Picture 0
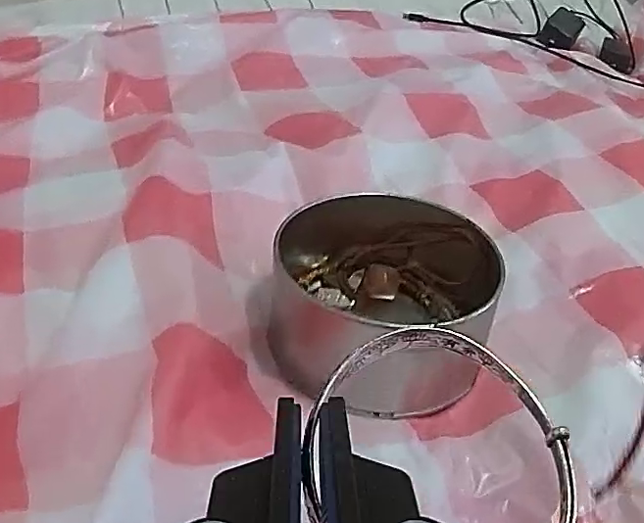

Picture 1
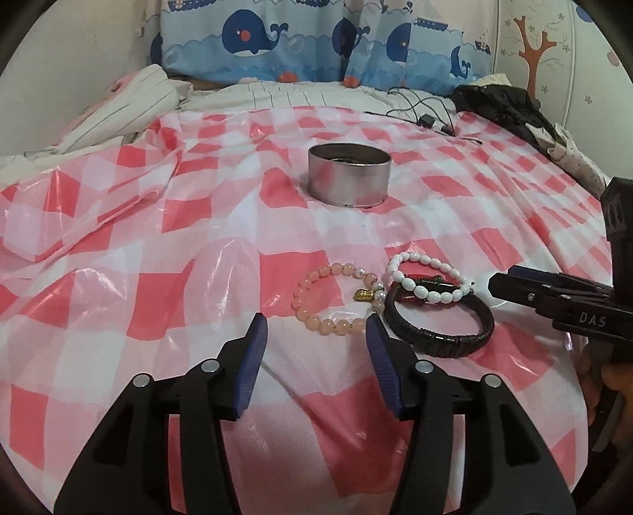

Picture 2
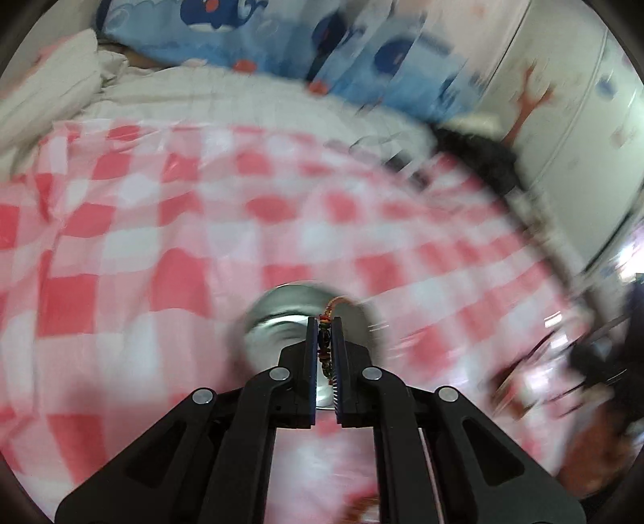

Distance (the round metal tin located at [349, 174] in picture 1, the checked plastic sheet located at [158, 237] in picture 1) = 0.188m.
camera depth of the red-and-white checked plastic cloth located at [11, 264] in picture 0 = 0.252m.
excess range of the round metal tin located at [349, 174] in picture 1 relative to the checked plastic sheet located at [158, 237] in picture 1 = 0.056m.
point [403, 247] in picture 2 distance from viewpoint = 0.327m.
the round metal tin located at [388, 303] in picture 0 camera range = 0.278m.
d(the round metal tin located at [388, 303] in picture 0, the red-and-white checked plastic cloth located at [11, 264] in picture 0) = 0.177m.
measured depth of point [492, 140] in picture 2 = 0.660m.
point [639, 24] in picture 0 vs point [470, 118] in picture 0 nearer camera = Point [470, 118] in picture 0.
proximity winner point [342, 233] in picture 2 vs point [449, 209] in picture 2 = Point [342, 233] in picture 2.
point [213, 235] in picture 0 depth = 0.299m.
